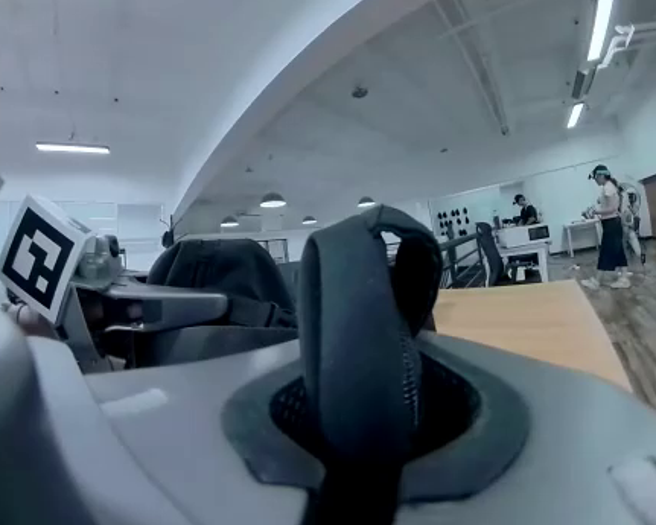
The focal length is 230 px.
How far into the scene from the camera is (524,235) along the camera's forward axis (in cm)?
221.1

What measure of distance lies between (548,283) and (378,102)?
150.46 inches

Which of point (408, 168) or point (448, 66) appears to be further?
point (408, 168)

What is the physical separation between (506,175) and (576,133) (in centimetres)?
205.0

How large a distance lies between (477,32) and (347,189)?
515.0 cm

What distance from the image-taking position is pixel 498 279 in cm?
214.2

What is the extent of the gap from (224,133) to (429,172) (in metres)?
5.36

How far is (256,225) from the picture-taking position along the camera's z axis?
6.86 m

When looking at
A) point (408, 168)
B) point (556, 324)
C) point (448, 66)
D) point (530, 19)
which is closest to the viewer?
point (556, 324)

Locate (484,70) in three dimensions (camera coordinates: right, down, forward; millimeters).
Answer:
(2315, -2897, 2178)

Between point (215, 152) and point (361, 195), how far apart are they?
4.83m

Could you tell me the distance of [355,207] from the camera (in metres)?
6.33

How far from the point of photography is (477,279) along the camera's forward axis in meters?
2.73

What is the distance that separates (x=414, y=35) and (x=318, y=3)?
1.88 meters

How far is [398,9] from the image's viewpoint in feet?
2.01

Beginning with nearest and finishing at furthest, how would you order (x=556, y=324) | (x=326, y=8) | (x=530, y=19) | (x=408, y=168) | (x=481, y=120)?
(x=556, y=324), (x=326, y=8), (x=530, y=19), (x=481, y=120), (x=408, y=168)

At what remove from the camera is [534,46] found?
1.40 meters

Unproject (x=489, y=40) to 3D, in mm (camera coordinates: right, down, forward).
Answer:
(1872, -2679, 1505)

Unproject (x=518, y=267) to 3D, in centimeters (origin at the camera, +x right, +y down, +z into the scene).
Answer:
(192.3, 13.7, 188.0)

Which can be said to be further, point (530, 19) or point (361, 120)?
point (361, 120)

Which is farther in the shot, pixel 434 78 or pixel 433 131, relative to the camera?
pixel 433 131

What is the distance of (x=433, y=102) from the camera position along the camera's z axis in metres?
3.22

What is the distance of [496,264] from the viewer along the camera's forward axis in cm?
216.1
